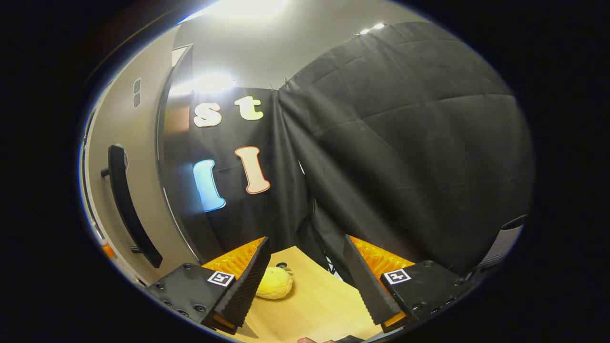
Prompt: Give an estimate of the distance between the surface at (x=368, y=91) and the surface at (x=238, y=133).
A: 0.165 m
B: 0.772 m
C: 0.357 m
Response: B

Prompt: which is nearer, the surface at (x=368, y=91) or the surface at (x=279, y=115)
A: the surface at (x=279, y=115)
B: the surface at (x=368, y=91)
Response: B

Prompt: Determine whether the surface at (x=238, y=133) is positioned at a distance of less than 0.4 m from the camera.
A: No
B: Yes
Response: A

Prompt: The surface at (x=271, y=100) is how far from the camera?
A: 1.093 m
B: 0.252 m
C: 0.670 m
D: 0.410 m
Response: A

